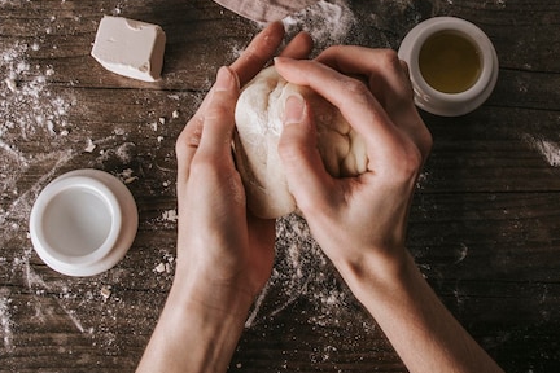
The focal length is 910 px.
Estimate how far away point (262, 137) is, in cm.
55.2
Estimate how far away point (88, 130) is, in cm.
64.7
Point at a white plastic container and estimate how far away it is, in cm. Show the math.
Pixel: (83, 223)
Edge pixels: (39, 255), (127, 189)
Size in the image = sqrt((127 - 39)^2 + (255 - 189)^2) = 110 px
Physical size ≈ 7.5 cm
Depth = focal length * physical size / size in the image = 910 * 7.5 / 110 = 62.0 cm
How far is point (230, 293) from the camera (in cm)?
55.7
